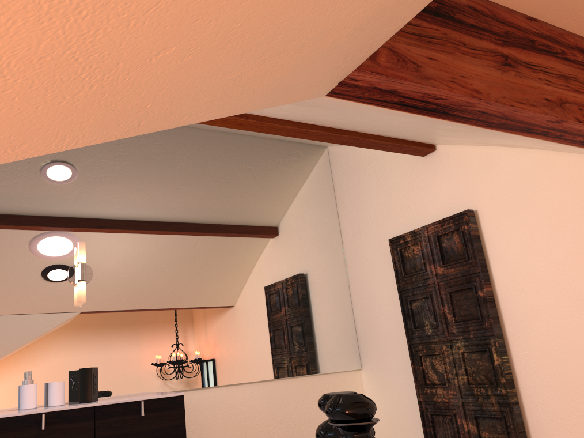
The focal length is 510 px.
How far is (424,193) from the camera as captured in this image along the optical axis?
9.95 ft

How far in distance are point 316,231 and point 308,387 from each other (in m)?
1.07

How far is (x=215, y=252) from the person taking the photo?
319 centimetres

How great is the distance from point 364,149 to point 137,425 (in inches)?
88.9

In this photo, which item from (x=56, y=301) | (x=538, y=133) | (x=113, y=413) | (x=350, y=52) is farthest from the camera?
(x=56, y=301)

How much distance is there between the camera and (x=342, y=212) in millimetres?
3739

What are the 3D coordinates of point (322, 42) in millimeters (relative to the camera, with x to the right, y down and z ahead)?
(48, -274, 804)

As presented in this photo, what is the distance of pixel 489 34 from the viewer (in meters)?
1.48

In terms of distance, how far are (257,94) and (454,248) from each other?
82.5 inches

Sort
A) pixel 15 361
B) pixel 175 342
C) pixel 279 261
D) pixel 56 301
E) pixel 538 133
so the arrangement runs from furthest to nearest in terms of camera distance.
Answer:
pixel 279 261 → pixel 175 342 → pixel 56 301 → pixel 15 361 → pixel 538 133

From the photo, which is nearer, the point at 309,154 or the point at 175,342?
the point at 175,342

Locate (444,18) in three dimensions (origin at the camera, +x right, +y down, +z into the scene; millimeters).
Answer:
(412, -538, 1397)

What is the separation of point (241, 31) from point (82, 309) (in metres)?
2.48

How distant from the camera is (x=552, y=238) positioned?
2.31 metres

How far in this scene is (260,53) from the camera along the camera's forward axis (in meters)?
0.69

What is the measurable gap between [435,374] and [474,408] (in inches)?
11.0

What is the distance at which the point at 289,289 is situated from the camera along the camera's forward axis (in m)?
3.37

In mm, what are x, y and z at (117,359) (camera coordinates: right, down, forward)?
(-941, 758, 2718)

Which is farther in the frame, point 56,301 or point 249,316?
point 249,316

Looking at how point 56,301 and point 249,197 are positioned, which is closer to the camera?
point 56,301

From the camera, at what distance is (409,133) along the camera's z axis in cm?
248

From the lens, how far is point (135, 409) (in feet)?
7.73

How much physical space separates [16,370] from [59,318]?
1.01 feet
